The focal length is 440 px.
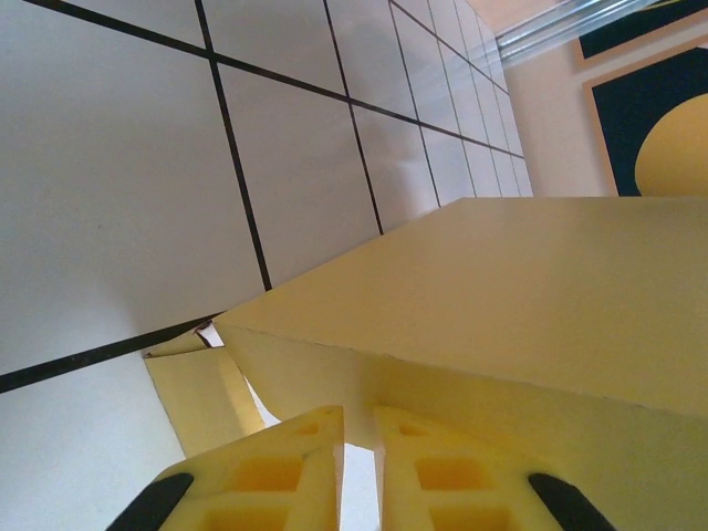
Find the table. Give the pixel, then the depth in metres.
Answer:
(110, 166), 0.129 metres

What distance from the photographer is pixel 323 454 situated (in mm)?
70

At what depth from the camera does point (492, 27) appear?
64.0 centimetres

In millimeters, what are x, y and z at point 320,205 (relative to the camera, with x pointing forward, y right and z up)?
(212, -15, 30)

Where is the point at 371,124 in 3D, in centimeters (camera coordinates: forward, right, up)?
(27.1, 1.2, 8.9)

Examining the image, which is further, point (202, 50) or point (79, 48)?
point (202, 50)

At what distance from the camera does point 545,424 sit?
75mm

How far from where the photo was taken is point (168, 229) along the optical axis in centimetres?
14.1

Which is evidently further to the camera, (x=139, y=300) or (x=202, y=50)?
(x=202, y=50)

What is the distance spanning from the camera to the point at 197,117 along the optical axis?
16.0cm

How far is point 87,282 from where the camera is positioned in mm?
118

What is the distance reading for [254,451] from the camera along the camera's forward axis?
0.071 metres

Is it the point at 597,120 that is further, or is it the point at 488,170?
the point at 597,120

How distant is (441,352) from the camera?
0.088 metres

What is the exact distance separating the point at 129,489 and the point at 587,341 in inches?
4.69

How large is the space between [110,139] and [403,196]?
191 millimetres

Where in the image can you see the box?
[531, 288]

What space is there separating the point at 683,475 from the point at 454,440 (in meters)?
0.034

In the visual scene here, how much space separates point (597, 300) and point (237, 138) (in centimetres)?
14.0
